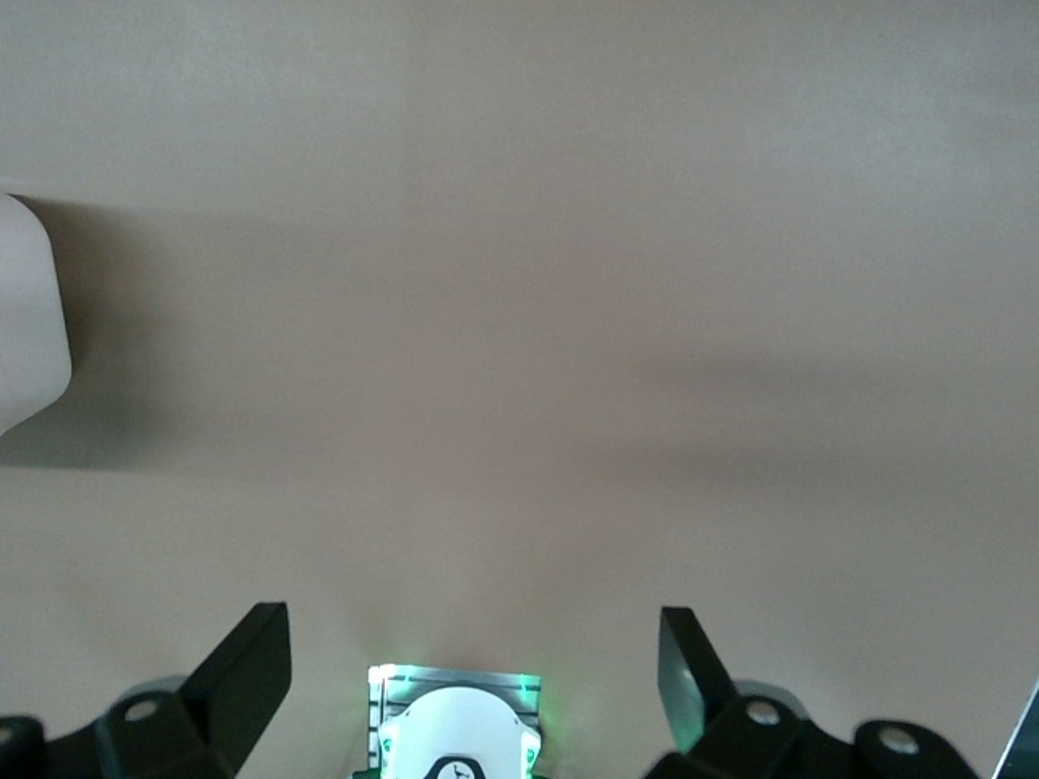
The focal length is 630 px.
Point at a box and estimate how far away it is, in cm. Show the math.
Position in the image: (25, 309)
Opposite edges: (36, 216), (36, 413)
Size in pixels = 413 - 216 = 197 px
Physical size ≈ 16.5 cm
Distance = focal length × physical size / size in pixels = 630 × 16.5 / 197 = 52.8 cm
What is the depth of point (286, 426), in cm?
61.6
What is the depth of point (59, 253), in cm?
56.1
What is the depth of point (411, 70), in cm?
51.6
